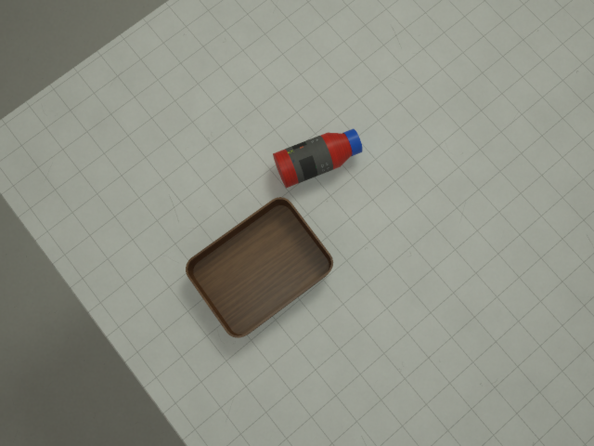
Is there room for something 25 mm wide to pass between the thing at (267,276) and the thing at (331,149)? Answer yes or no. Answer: no
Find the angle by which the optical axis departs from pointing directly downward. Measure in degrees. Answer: 10°
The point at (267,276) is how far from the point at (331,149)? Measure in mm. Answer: 165 mm
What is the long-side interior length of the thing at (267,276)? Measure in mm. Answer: 138 mm
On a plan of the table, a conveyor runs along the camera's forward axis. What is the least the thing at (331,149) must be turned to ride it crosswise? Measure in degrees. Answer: 22°
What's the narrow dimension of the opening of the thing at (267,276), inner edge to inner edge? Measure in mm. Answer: 100 mm
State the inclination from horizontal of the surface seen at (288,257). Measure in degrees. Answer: 0°
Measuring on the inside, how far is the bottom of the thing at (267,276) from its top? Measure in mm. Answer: 33 mm
